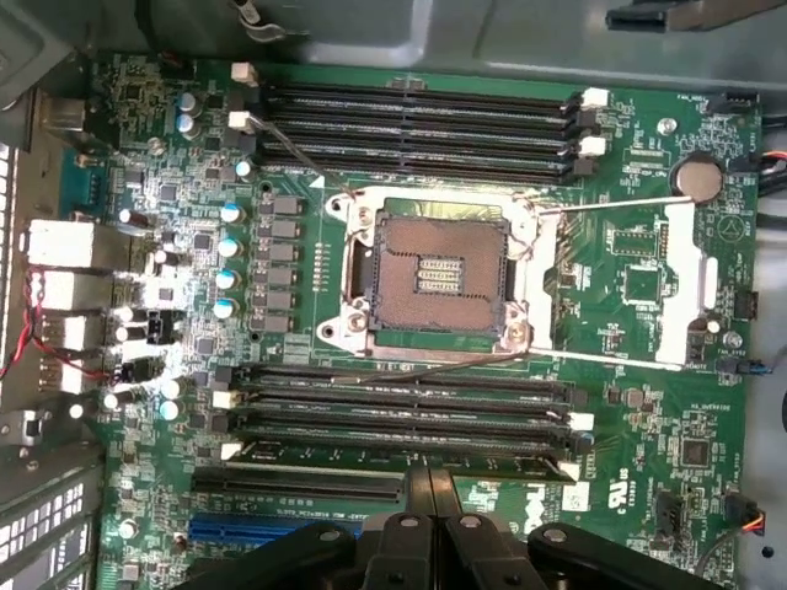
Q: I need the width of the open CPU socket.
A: 7.1 cm
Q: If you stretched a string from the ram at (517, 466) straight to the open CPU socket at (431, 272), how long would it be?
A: 9.0 cm
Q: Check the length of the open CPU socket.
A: 14.1 cm
